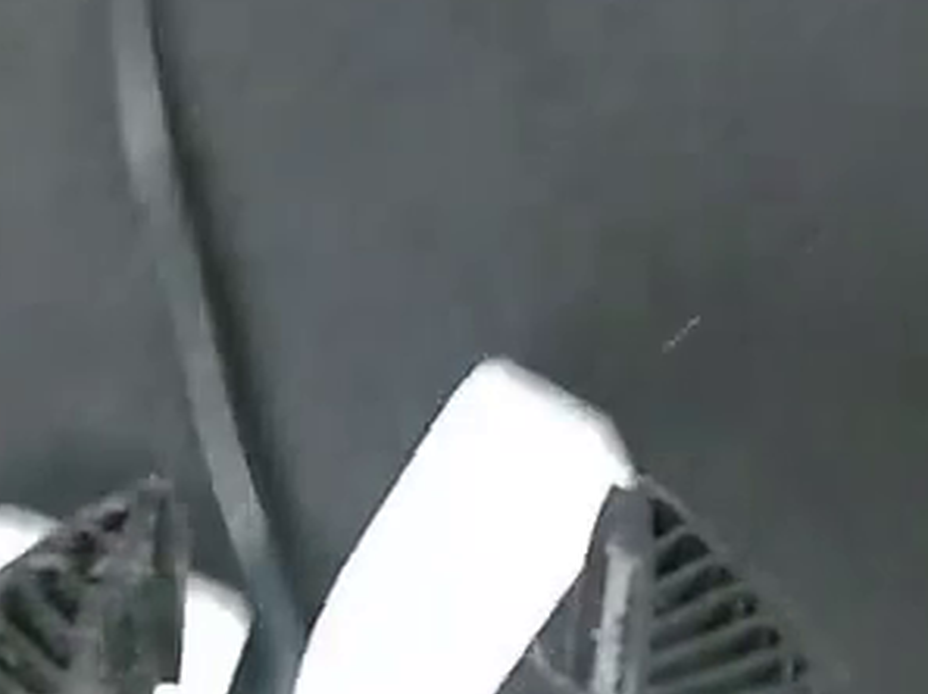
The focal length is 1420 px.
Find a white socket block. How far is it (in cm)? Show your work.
Pixel: (442, 573)
Edge pixels: (361, 542), (528, 646)
Size in the image = √((528 - 361)² + (646 - 542)²) = 197 px
Actual size ≈ 2.4 cm
Depth = focal length × actual size / size in the image = 1420 × 2.4 / 197 = 17.3 cm
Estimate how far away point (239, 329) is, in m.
0.201
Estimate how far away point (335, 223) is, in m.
0.201
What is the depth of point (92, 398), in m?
0.202
